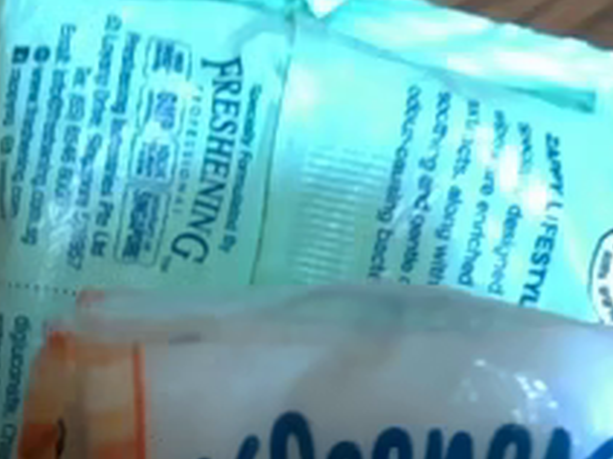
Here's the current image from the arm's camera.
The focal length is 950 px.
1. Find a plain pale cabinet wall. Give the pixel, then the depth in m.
no plain pale cabinet wall in this image
